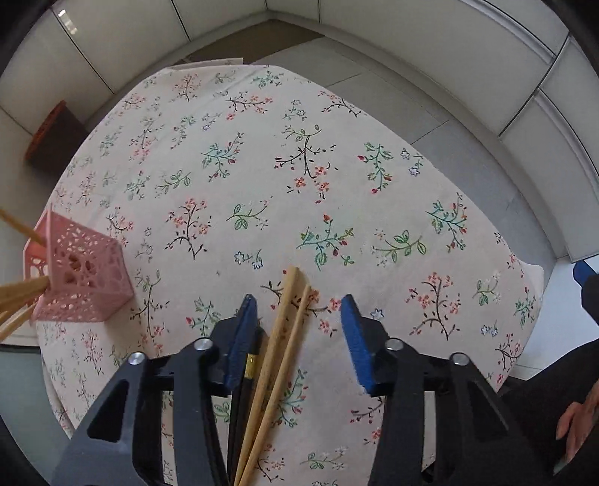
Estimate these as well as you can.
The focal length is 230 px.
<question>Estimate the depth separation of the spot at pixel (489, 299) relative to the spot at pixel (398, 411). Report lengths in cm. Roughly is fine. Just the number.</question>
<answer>10</answer>
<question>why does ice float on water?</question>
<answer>Ice floats because it is less dense than liquid water.</answer>
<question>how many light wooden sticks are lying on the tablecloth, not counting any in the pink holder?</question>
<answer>Two</answer>
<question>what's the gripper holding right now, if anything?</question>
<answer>Nothing</answer>
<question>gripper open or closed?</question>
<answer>The gripper is open.</answer>
